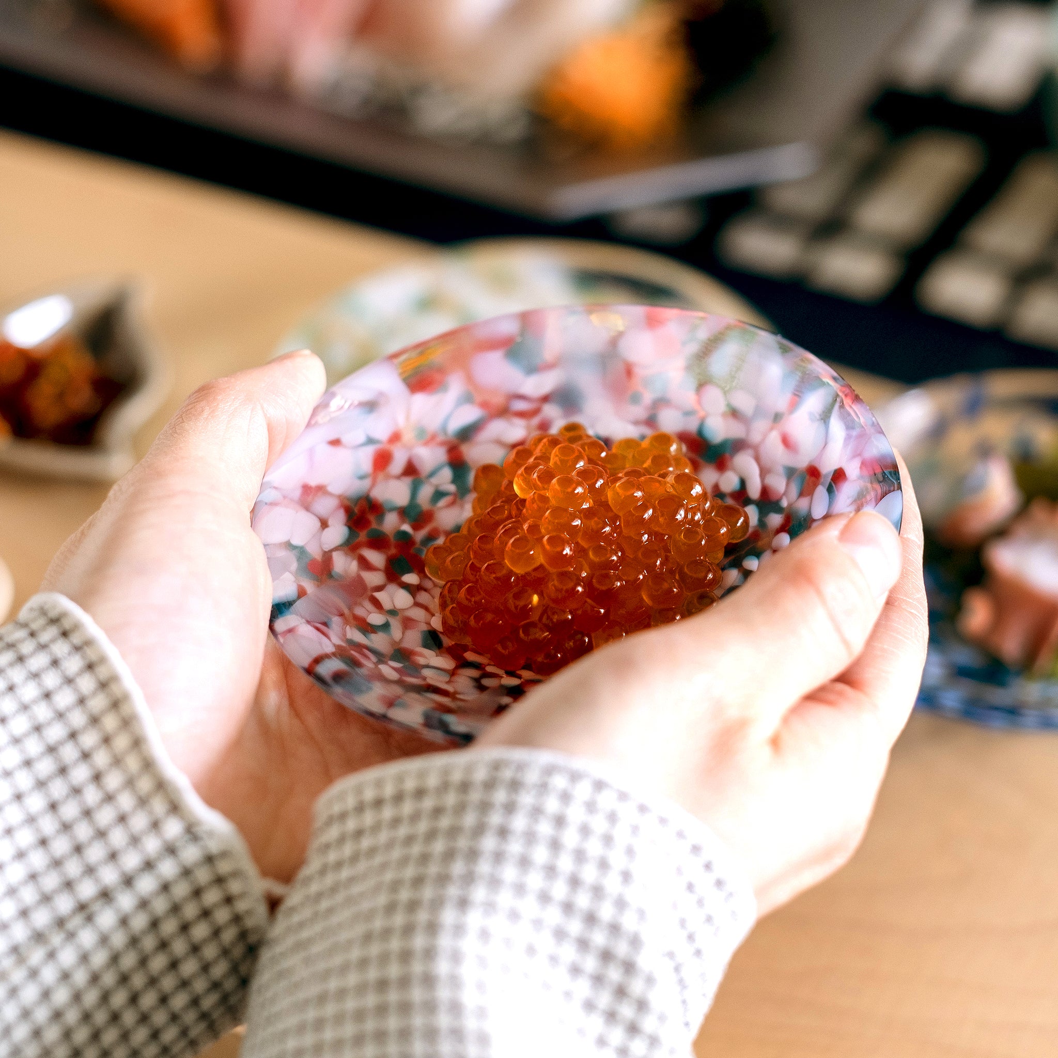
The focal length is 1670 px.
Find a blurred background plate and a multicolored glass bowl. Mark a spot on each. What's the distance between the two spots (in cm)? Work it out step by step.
Blurred background plate: at (496, 293), depth ≈ 53.1 cm
Multicolored glass bowl: at (486, 411), depth ≈ 35.9 cm
Difference in the image plane ≈ 5.0 cm
Depth difference = 53.1 - 35.9 = 17.2 cm
Straight-line distance = sqrt(difference in the image plane^2 + depth difference^2) = sqrt(5.0^2 + 17.2^2) = 17.9 cm
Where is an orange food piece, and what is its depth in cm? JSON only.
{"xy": [581, 549], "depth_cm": 32.3}
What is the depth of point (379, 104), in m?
0.728
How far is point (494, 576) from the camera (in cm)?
32.3
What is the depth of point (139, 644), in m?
0.297
